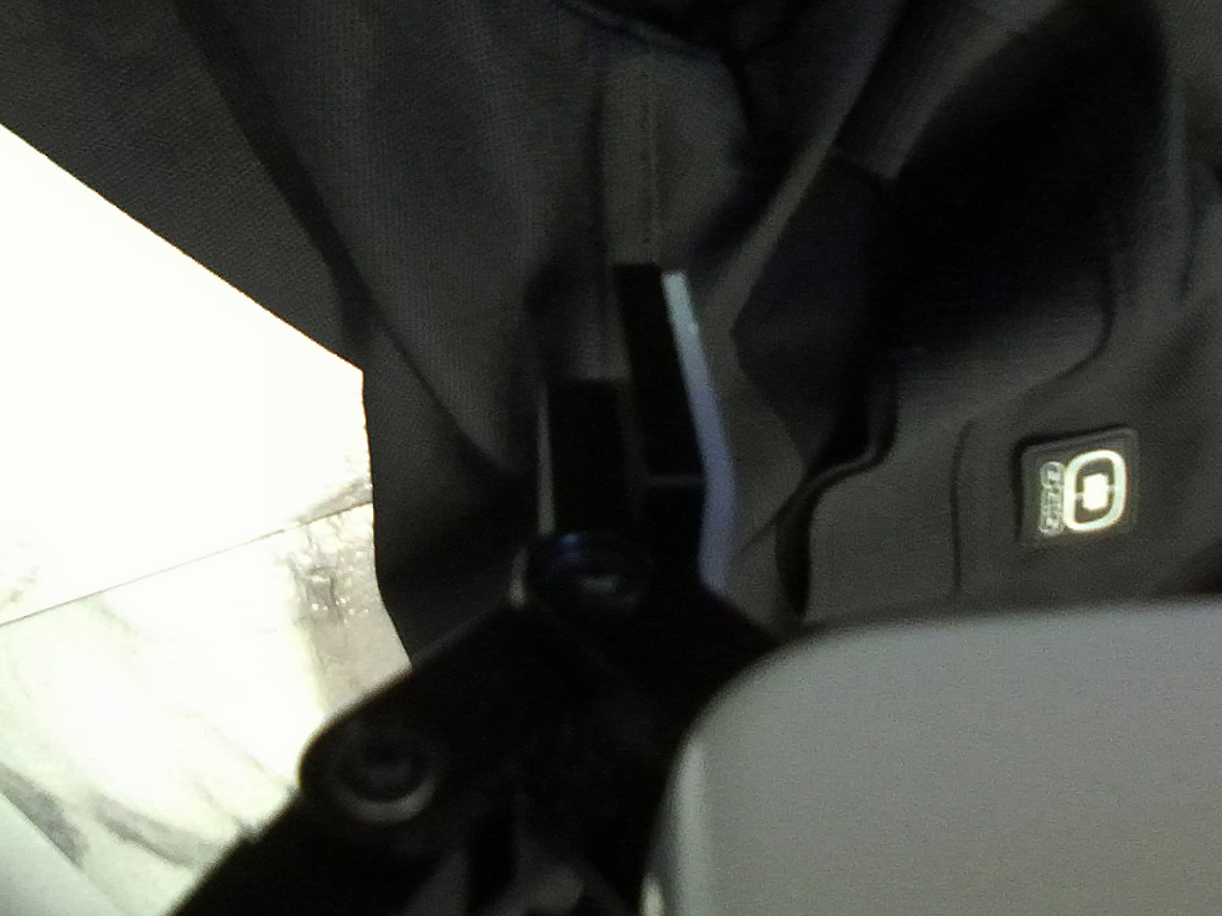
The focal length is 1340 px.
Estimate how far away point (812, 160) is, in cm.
19.8
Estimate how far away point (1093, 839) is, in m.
0.07
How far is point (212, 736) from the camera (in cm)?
29.7
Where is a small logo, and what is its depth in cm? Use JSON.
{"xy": [1080, 485], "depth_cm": 24.5}
